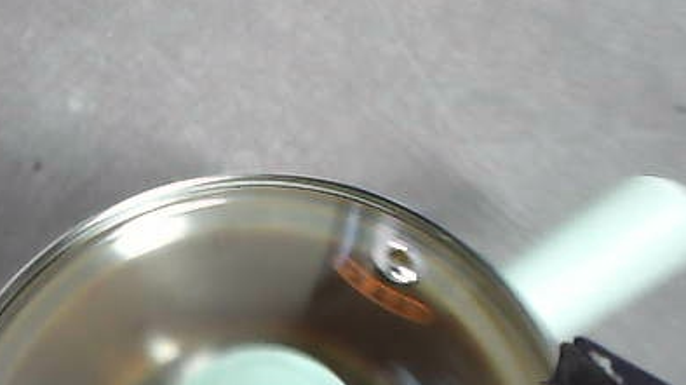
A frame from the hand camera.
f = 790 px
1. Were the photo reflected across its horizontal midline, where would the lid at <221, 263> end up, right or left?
Left
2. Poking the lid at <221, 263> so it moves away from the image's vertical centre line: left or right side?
Right
